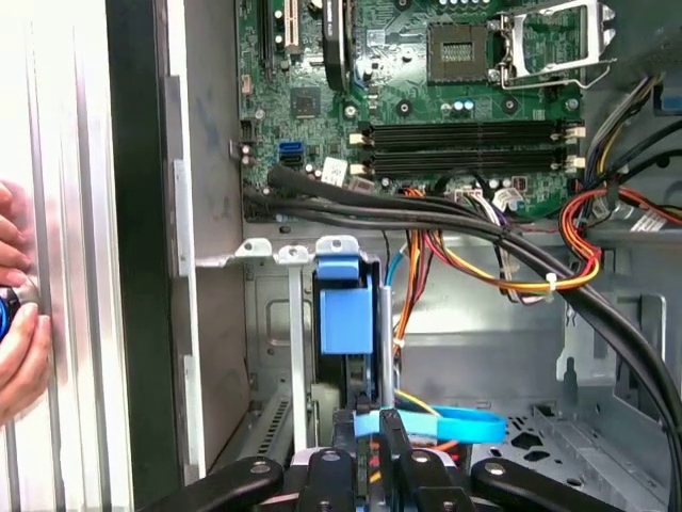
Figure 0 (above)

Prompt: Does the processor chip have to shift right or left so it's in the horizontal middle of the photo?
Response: left

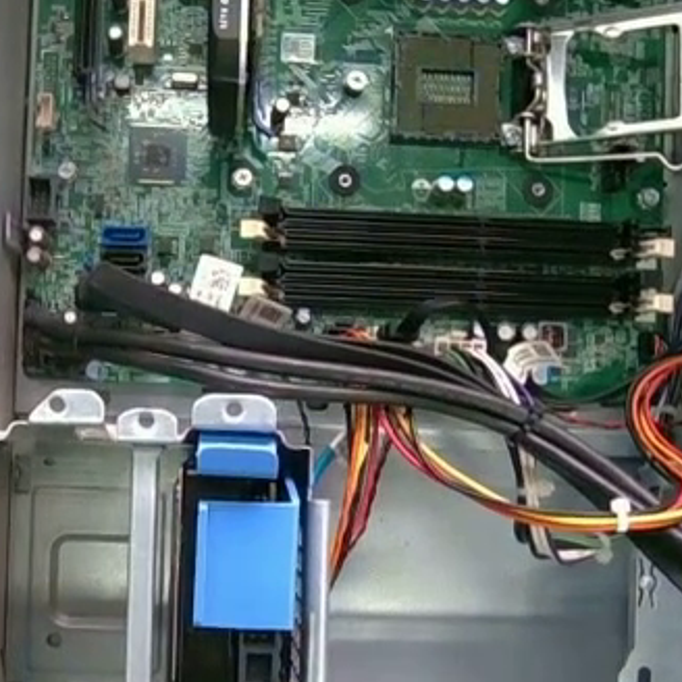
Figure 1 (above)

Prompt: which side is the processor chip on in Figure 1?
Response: right

